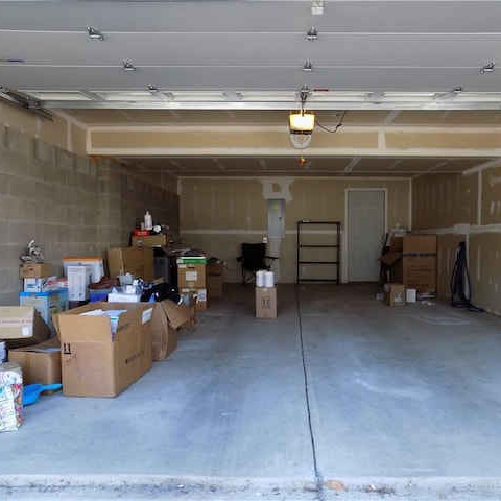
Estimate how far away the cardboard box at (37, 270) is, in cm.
380.3
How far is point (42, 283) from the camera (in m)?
3.840
